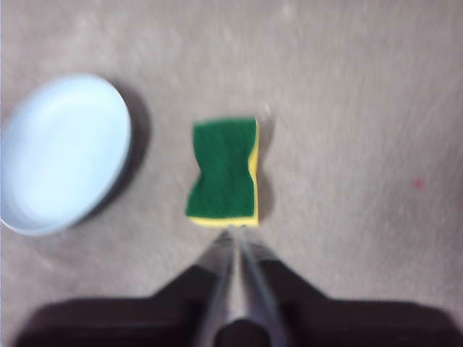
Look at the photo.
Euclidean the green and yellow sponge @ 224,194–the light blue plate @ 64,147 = 9.5 inches
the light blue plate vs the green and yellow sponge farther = the light blue plate
